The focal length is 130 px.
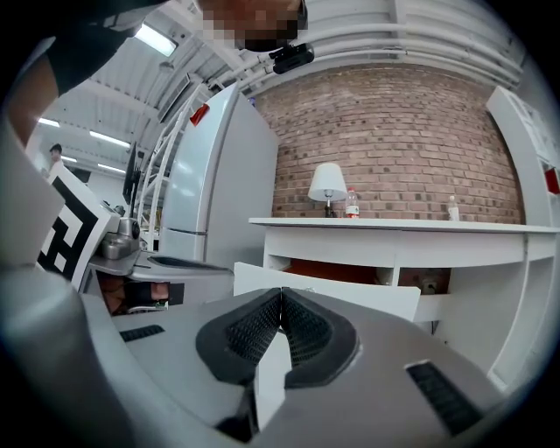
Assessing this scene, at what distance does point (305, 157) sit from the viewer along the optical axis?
90.1 centimetres

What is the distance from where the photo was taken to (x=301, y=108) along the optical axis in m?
0.96

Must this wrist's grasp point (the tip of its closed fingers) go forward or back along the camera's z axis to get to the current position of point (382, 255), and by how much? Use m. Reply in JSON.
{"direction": "forward", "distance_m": 0.117}

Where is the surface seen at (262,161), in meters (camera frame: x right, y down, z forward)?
(-0.122, -0.391, 0.778)

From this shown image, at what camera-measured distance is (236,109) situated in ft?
1.74

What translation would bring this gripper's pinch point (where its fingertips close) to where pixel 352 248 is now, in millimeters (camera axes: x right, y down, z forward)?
(154, 0, 146)

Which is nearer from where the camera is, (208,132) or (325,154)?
(208,132)

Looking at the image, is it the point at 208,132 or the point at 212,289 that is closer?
the point at 212,289

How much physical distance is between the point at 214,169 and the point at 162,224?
51.3cm

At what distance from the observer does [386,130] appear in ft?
2.09

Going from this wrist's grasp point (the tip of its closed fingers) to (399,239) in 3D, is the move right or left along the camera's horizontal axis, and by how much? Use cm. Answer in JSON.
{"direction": "right", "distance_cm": 24.4}

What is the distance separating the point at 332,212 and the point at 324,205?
0.15 m

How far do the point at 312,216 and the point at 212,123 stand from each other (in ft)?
2.50

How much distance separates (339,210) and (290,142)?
2.253ft

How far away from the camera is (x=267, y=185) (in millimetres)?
852

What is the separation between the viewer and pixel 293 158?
948mm

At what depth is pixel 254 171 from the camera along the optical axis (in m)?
0.71

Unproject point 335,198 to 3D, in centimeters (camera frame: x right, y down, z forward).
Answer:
(29.7, -14.0, 68.8)

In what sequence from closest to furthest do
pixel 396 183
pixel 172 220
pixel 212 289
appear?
pixel 212 289, pixel 172 220, pixel 396 183

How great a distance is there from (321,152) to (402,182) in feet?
1.83

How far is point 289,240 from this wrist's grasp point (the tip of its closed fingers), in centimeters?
21.6

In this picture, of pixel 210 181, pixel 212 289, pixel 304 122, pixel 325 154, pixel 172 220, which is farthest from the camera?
pixel 304 122

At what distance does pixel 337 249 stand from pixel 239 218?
1.620 feet

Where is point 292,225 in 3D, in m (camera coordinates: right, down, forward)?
(0.024, 0.004, 0.283)

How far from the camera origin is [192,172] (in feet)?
1.61

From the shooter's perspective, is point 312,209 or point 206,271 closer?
point 206,271

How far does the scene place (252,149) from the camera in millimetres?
682
